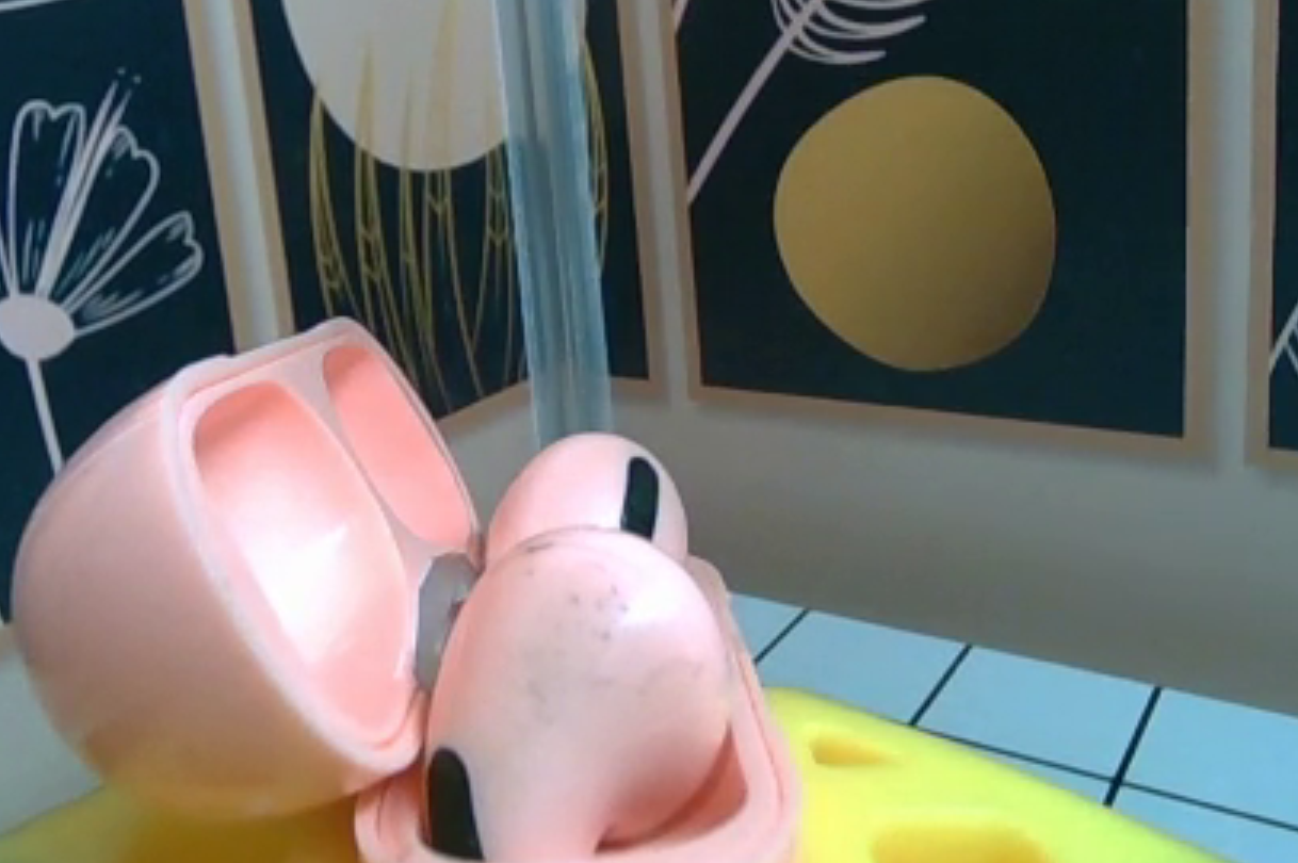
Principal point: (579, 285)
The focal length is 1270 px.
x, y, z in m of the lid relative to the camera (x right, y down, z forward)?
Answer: (-0.017, 0.013, 0.060)
